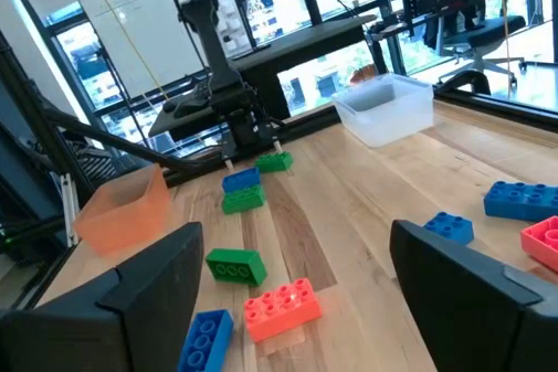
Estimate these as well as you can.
**Question:** Quick check: the red block near column 285, row 307 wider than 2 cm? (Y/N)
**Answer:** Y.

**Question:** between the red block near column 285, row 307 and the green block near column 235, row 265 which is further from camera
**Answer:** The green block.

**Question:** Range to the blue block near column 520, row 201, in centimetres? Roughly is fine.
**Answer:** 32 cm.

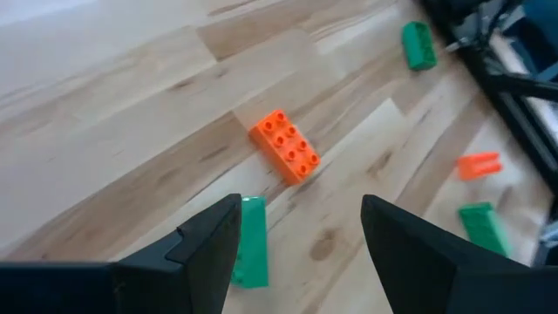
**Question:** Quick check: the orange-red block near column 293, row 157 wider than 6 cm? (Y/N)
**Answer:** N.

**Question:** between the green block near column 417, row 37 and the orange-red block near column 293, row 157 which is further from camera
**Answer:** The green block.

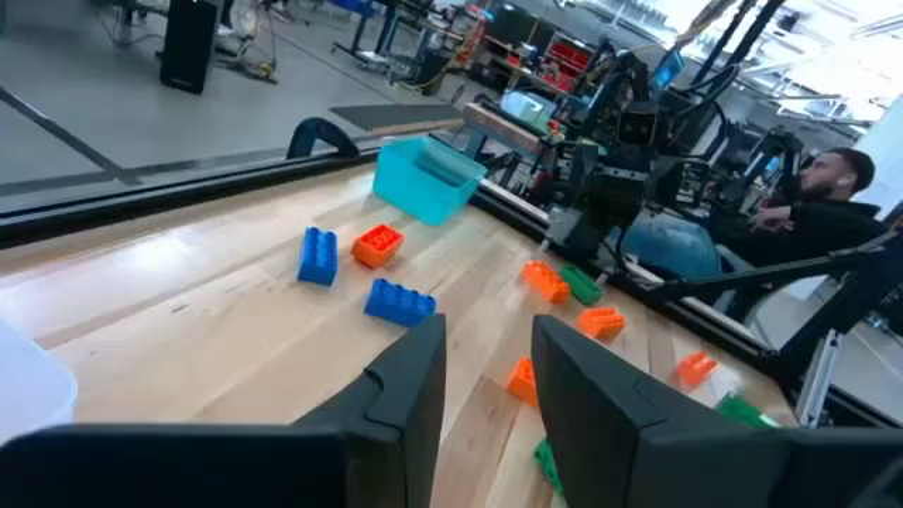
**Question:** Quick check: the blue brick near column 318, row 268 wider than 6 cm? (Y/N)
**Answer:** N.

**Question:** between the red-orange block near column 374, row 247 and the green brick near column 584, row 289 which is further from camera
**Answer:** The green brick.

